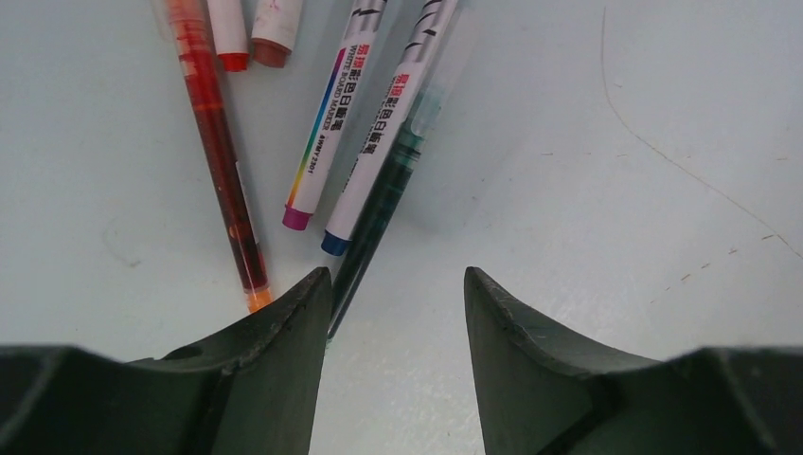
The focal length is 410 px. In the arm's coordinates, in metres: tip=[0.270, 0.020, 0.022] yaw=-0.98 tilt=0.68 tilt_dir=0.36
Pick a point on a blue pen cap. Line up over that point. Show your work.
Blue pen cap: pixel (332, 245)
Where the gripper would land: (391, 263)
Error right in the picture ≈ -0.024 m
Error up in the picture ≈ 0.011 m
Picture right, in the arm's axes = (cos(yaw), sin(yaw)) = (cos(-0.98), sin(-0.98)) = (0.557, -0.830)
Picture up, in the arm's axes = (-sin(yaw), cos(yaw)) = (0.830, 0.557)
Move = error right · picture right + error up · picture up = -0.024 · (0.557, -0.830) + 0.011 · (0.830, 0.557) = (-0.004, 0.026) m
Target = tip + move = (0.270, 0.020) + (-0.004, 0.026) = (0.266, 0.046) m
Length of the move = √((-0.004)² + 0.026²) = 0.026 m
Lined up already (within 0.02 m)? 0.026 ≥ 0.02, so no
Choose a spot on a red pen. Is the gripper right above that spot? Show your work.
Red pen: pixel (243, 250)
Where the gripper would land: (391, 263)
Error right in the picture ≈ -0.054 m
Error up in the picture ≈ 0.011 m
Picture right, in the arm's axes = (cos(yaw), sin(yaw)) = (cos(-0.98), sin(-0.98)) = (0.557, -0.830)
Picture up, in the arm's axes = (-sin(yaw), cos(yaw)) = (0.830, 0.557)
Move = error right · picture right + error up · picture up = -0.054 · (0.557, -0.830) + 0.011 · (0.830, 0.557) = (-0.021, 0.051) m
Target = tip + move = (0.270, 0.020) + (-0.021, 0.051) = (0.249, 0.071) m
Length of the move = √((-0.021)² + 0.051²) = 0.055 m
Lined up (within 0.02 m)? 0.055 ≥ 0.02, so no
